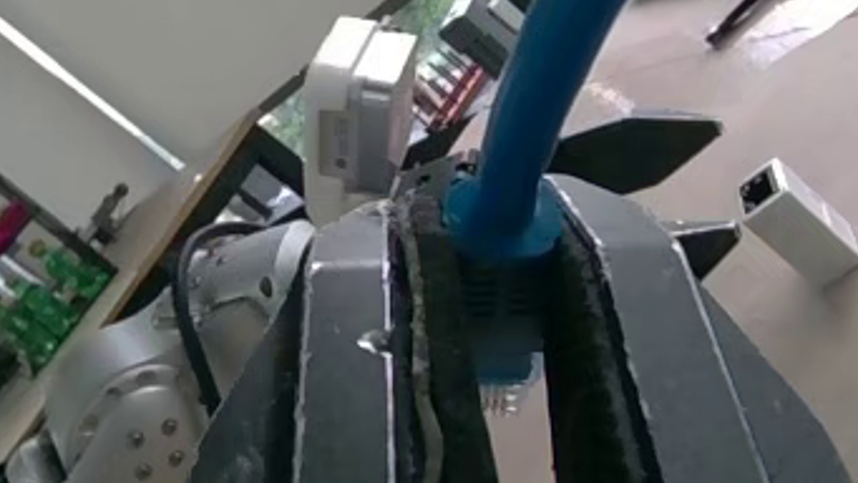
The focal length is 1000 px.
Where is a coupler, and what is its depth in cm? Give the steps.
Location: (801, 222)
Edge pixels: (746, 179), (850, 274)
Apparent span = sqrt((850 - 746)^2 + (274 - 179)^2) = 141 px
Real span ≈ 4.3 cm
Depth = focal length * real span / apparent span = 1000 * 4.3 / 141 = 30.5 cm
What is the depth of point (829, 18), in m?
0.424
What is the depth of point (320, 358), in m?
0.069
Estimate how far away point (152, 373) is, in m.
0.332
